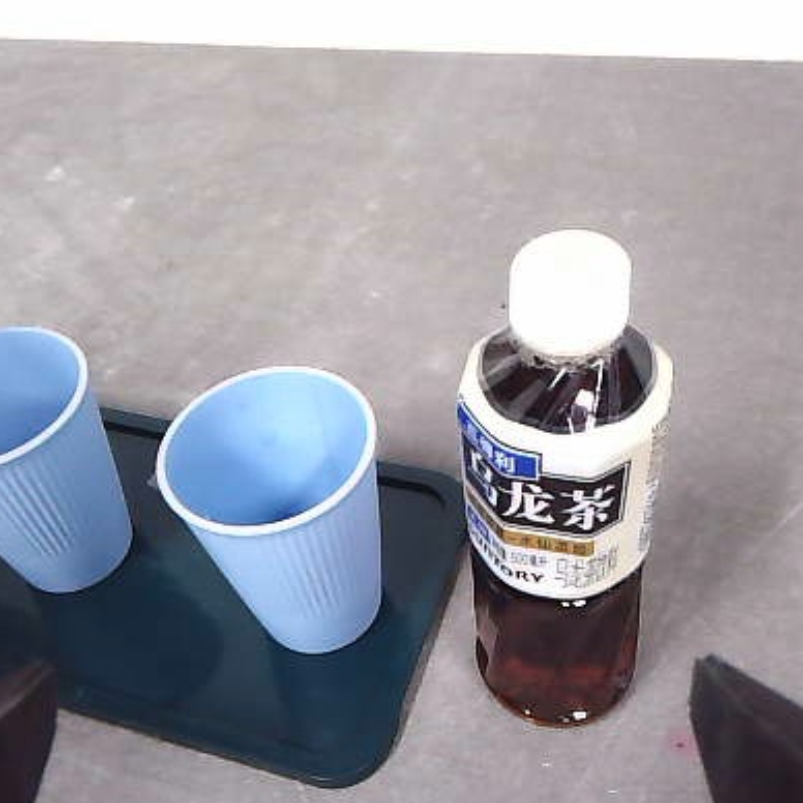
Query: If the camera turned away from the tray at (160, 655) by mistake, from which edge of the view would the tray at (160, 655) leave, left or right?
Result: left
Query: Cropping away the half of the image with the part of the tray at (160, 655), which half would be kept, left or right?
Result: right
